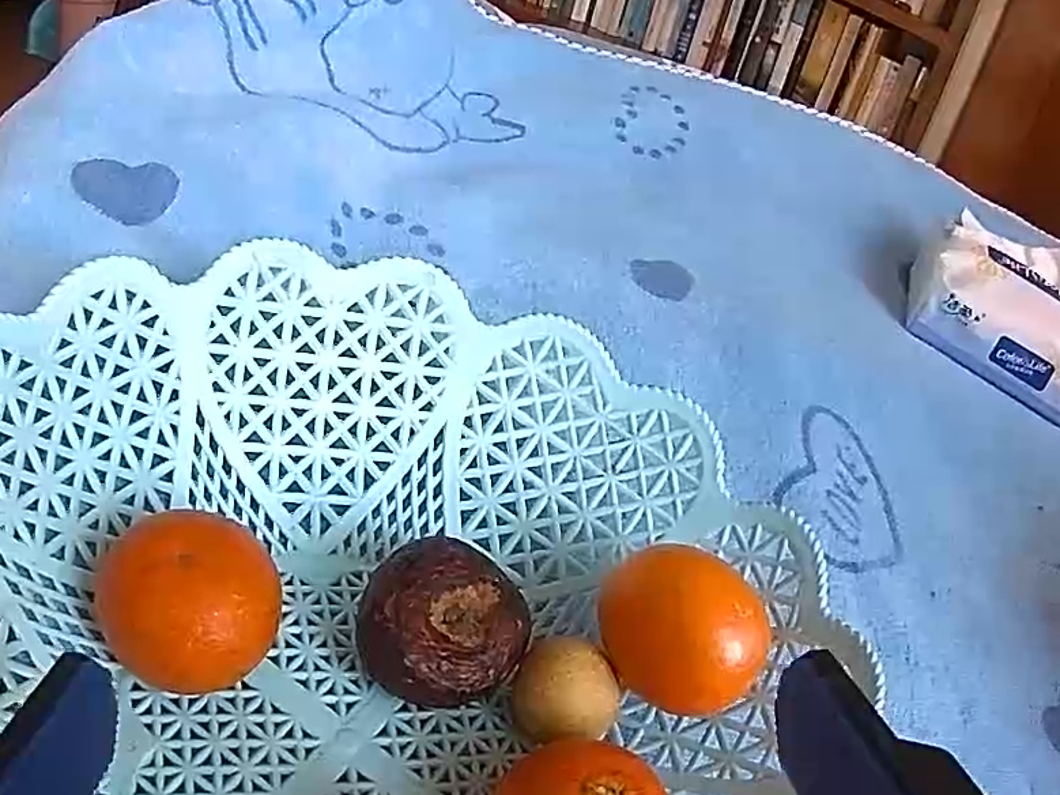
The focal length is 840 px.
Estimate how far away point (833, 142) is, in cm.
49.8
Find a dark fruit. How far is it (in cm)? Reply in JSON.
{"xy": [444, 621], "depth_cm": 18.0}
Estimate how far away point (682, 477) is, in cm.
21.2
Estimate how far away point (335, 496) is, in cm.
21.7
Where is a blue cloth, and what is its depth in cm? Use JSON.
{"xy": [346, 105], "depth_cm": 34.4}
